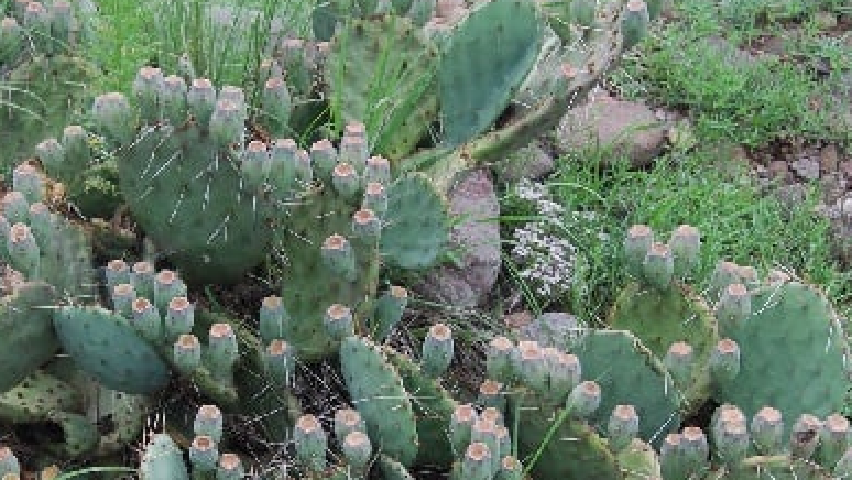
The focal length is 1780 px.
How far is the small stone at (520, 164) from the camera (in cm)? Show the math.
Edges: (498, 180), (552, 153)
Actual size ≈ 13.7 cm
Apparent size = √((552 - 498)² + (180 - 153)²) = 60 px
Depth = focal length × actual size / apparent size = 1780 × 13.7 / 60 = 406.4 cm
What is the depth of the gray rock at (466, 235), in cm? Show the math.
Edges: (489, 172), (447, 307)
Actual size ≈ 28.8 cm
Apparent size = √((489 - 447)² + (307 - 172)²) = 141 px
Depth = focal length × actual size / apparent size = 1780 × 28.8 / 141 = 363.6 cm
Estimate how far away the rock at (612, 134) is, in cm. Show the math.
Edges: (563, 119), (667, 145)
Actual size ≈ 24.8 cm
Apparent size = √((667 - 563)² + (145 - 119)²) = 107 px
Depth = focal length × actual size / apparent size = 1780 × 24.8 / 107 = 412.6 cm
